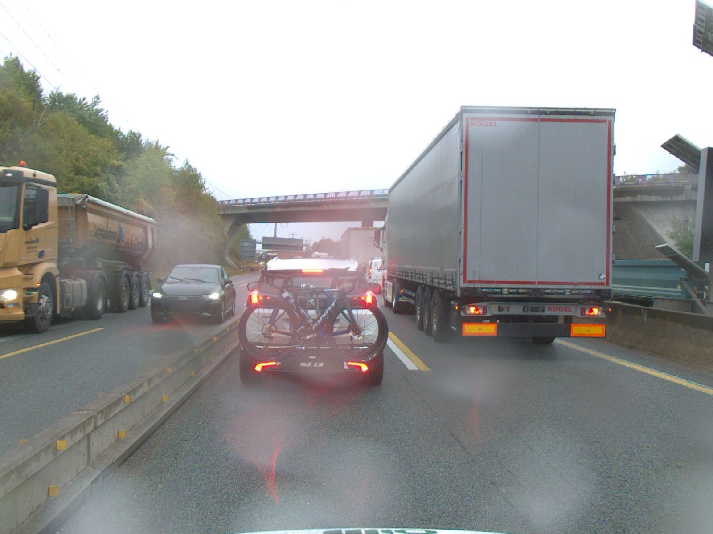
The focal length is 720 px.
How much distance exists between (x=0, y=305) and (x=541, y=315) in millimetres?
11037

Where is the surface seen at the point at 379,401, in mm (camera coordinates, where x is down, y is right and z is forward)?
(1392, 254, 7798)

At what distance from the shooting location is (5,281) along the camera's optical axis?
1471 cm

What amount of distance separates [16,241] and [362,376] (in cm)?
998

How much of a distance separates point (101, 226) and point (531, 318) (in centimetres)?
1124

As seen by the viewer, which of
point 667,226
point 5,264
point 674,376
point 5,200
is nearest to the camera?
point 674,376

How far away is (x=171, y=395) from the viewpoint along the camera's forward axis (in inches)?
279

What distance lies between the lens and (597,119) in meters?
11.7

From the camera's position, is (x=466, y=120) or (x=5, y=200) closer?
(x=466, y=120)

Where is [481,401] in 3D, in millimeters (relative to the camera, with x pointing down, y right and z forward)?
(1470, 1425, 8294)

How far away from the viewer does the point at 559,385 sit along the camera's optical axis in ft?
30.8

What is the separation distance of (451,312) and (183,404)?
16.5 ft

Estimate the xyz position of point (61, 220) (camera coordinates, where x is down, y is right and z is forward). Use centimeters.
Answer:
(-94, -626, 1513)

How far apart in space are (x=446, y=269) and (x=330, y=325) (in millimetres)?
5539

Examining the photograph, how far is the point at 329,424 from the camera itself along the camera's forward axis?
7.74 metres

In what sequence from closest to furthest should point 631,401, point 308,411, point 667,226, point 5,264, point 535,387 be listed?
point 308,411
point 631,401
point 535,387
point 667,226
point 5,264

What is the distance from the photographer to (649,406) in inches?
322

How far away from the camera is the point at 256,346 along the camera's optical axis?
306 inches

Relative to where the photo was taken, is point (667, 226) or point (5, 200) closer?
point (667, 226)

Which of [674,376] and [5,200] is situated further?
[5,200]

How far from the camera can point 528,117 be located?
458 inches

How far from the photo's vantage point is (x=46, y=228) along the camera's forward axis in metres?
15.1

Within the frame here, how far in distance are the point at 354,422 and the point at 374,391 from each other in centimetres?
39
